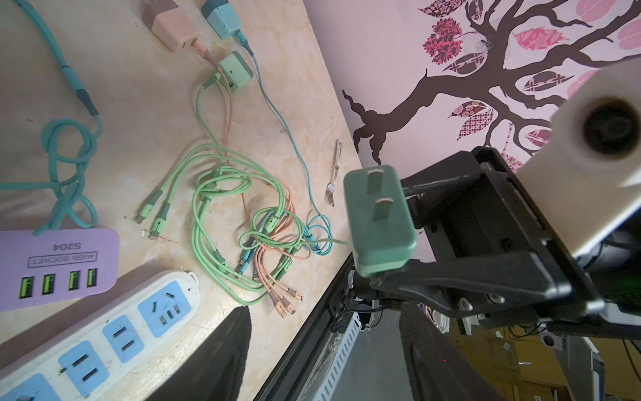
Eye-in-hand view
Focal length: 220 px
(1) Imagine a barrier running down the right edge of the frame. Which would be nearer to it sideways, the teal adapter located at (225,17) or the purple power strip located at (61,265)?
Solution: The teal adapter.
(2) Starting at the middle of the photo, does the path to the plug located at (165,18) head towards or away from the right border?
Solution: Away from.
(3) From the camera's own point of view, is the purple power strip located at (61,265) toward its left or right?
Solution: Left.
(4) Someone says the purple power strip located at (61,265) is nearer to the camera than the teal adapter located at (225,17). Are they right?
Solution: Yes.
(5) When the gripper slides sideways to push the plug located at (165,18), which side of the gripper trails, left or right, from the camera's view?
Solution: Right.
